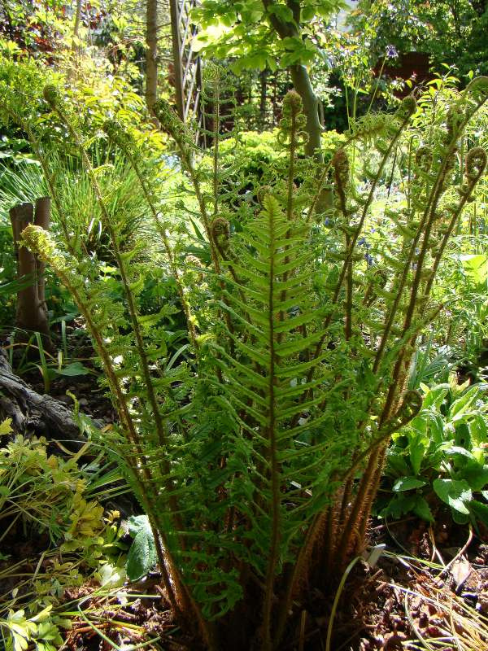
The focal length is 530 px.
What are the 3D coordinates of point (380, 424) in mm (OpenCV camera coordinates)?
(262, 190, 1022)

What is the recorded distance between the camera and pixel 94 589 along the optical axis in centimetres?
131

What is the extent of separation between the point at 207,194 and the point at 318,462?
59 cm

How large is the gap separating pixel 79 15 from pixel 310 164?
715 centimetres

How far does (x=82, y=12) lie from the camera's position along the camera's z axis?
8.85 metres

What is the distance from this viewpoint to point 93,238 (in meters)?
3.61

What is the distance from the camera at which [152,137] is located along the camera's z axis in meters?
4.51

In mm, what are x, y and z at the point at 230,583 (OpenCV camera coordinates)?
(-21, 407, 838)

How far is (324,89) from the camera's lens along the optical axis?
7520mm

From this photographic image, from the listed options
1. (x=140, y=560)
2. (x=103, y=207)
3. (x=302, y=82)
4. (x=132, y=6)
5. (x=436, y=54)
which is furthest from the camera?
(x=436, y=54)

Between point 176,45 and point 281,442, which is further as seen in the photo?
point 176,45

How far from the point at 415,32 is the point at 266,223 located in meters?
15.1

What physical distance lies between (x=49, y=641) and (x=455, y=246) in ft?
6.94

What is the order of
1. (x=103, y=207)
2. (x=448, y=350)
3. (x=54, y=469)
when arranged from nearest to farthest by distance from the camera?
(x=103, y=207)
(x=54, y=469)
(x=448, y=350)

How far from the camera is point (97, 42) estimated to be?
11383 millimetres

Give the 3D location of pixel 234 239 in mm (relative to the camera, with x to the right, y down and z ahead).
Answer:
(-18, -167, 1036)

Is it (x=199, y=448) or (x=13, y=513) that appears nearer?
(x=199, y=448)

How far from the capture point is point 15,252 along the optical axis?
2.68m

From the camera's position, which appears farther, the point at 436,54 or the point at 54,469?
the point at 436,54

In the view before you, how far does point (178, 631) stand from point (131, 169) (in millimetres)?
3533

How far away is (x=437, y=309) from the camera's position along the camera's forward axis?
1.21 metres

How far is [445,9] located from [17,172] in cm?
1356

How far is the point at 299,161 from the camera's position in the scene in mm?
1070
